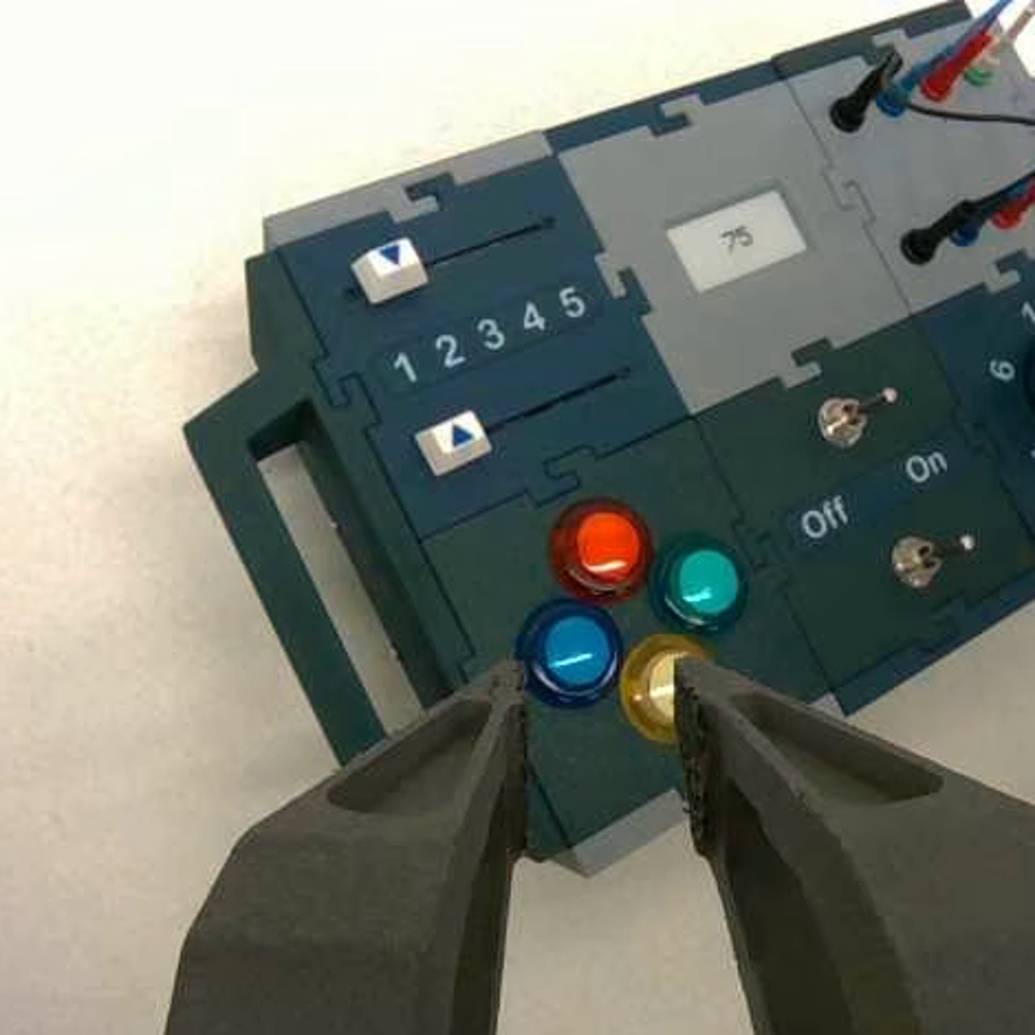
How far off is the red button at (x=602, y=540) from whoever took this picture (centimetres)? 28.9 cm
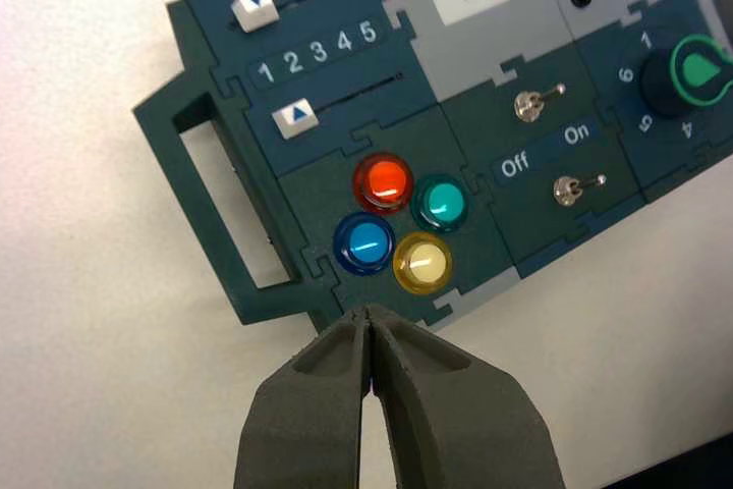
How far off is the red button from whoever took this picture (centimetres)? 22.5 cm
